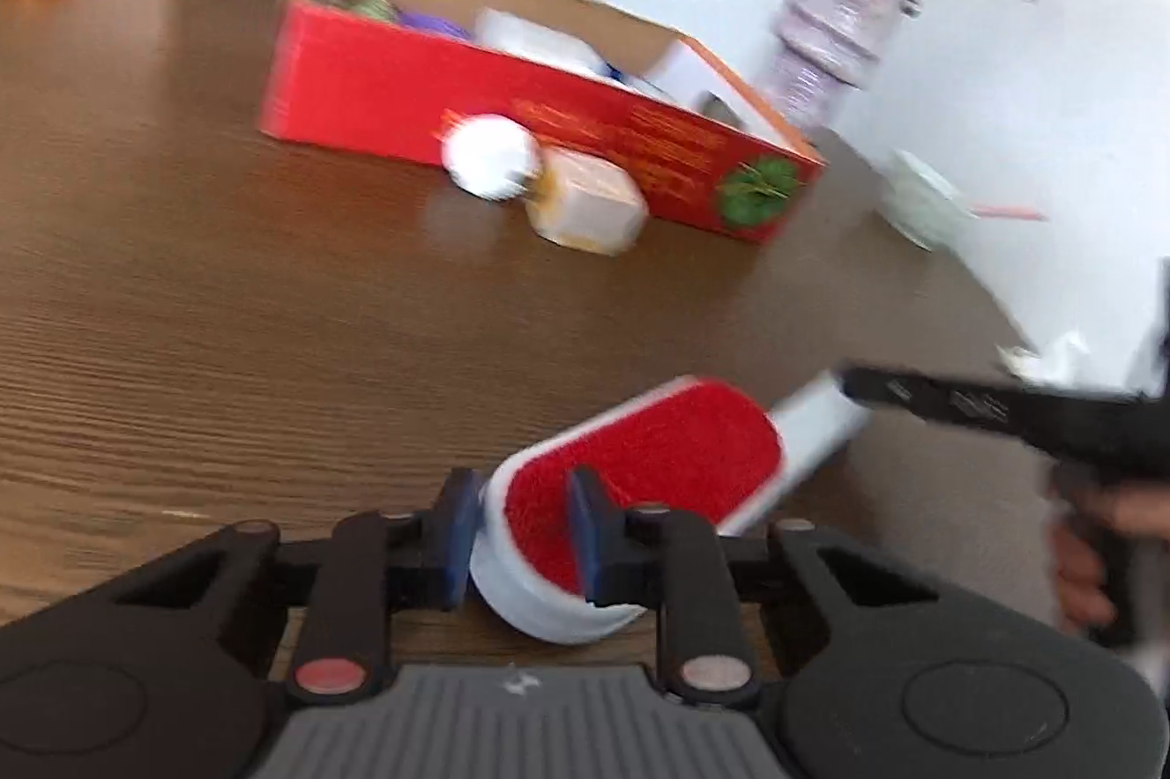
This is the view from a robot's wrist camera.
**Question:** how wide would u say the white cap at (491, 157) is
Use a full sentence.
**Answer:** To fit around the white cap at (491, 157), the fingers should spread 47 mm.

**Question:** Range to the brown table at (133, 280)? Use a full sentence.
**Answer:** Along the camera's viewing axis, the brown table at (133, 280) is 200 mm out.

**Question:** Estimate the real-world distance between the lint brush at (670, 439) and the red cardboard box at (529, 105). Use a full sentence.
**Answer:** From the lint brush at (670, 439) to the red cardboard box at (529, 105) it is 186 mm.

